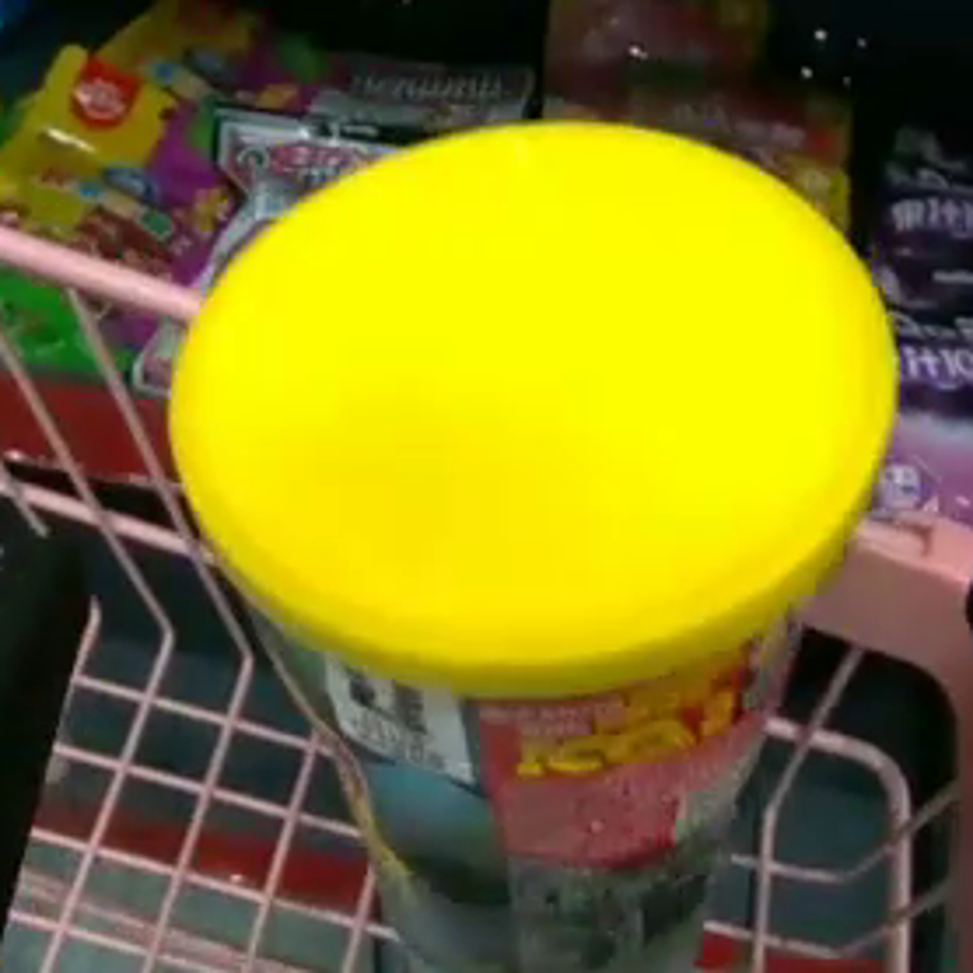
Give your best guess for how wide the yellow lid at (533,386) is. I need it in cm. 6
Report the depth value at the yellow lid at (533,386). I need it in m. 0.10
